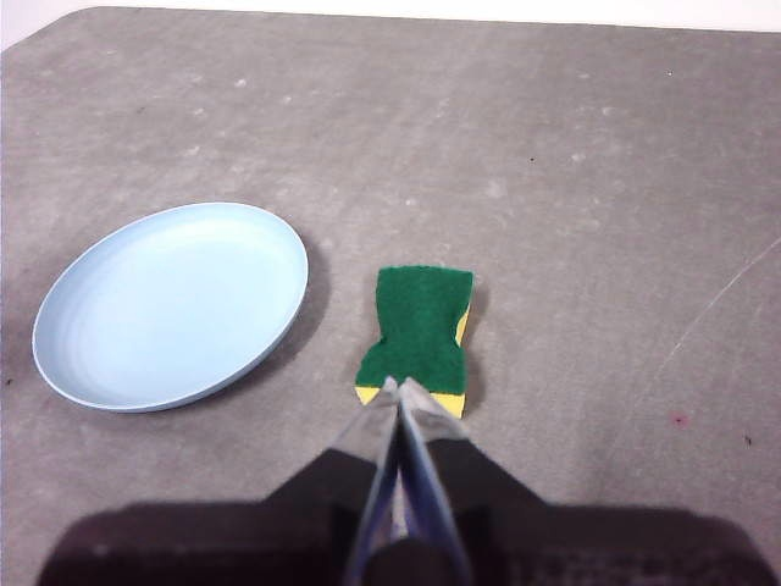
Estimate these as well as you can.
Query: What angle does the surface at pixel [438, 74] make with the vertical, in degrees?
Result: About 90 deg
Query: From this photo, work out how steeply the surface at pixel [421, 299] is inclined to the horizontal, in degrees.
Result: About 9 deg
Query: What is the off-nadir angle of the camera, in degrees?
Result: About 42 deg
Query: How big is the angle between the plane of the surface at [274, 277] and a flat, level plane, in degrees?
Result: About 18 deg
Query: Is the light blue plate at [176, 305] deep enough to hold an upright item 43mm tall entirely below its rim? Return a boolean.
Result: False
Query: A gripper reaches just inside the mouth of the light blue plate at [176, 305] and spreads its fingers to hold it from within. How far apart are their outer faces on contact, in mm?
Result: About 188mm
